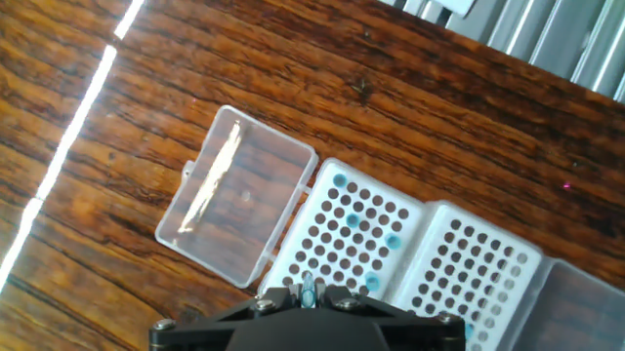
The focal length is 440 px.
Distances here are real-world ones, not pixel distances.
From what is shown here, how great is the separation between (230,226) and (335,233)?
0.341 feet

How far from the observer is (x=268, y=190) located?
38.1 centimetres

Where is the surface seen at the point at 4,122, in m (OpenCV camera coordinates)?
(-0.276, -0.044, 0.392)

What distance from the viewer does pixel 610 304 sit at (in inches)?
14.46

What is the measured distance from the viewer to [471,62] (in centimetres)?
38.1

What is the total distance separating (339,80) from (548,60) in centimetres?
17.9

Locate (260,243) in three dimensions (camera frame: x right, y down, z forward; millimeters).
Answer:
(-47, 62, 379)

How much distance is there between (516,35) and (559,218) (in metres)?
0.160

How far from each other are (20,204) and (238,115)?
210mm

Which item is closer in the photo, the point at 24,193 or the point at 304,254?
the point at 304,254

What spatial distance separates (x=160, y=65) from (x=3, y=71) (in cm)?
14.2

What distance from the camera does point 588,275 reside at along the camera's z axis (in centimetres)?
33.9

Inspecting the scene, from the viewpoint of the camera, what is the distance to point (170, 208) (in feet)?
1.207

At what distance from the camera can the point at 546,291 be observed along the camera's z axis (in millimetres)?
370

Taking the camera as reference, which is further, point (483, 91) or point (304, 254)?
point (483, 91)

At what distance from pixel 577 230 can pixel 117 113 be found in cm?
40.8

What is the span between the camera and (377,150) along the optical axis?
382 mm

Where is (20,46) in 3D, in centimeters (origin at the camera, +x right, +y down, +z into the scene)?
(-26.2, -11.2, 39.4)

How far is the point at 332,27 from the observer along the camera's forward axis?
0.386 metres

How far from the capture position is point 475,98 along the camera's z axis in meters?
0.380

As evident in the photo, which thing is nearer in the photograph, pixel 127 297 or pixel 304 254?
pixel 304 254
